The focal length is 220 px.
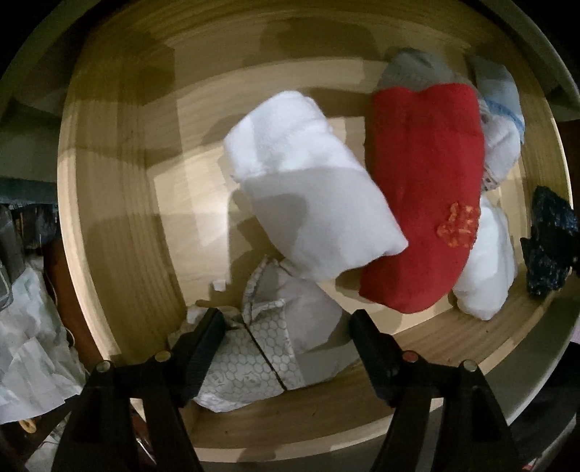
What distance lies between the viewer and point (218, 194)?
0.129 metres

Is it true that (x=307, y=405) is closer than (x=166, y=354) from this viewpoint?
No

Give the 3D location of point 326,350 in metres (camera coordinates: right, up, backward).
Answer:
(0.020, -0.051, -0.103)

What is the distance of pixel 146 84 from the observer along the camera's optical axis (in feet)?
0.353

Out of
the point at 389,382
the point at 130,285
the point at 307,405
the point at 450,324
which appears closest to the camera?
the point at 389,382

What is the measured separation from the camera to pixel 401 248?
0.092m

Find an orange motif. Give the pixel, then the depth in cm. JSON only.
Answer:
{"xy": [460, 227], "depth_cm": 8.3}

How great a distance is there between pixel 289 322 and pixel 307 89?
14.6cm

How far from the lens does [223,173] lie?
5.01 inches

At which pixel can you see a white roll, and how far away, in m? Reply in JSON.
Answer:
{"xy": [307, 188], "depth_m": 0.090}

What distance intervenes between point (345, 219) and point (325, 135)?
0.037 metres

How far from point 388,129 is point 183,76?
147 millimetres

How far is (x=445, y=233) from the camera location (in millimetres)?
86

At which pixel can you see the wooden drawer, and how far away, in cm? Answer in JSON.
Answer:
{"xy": [119, 225], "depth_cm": 8.2}

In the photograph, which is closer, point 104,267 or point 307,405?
point 104,267

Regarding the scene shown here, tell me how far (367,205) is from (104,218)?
0.113m

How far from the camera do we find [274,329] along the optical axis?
0.338 feet

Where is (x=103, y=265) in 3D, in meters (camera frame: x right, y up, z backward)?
(-0.074, -0.007, -0.067)

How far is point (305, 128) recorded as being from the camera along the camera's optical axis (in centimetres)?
8.4

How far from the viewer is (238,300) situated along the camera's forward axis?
0.137 meters
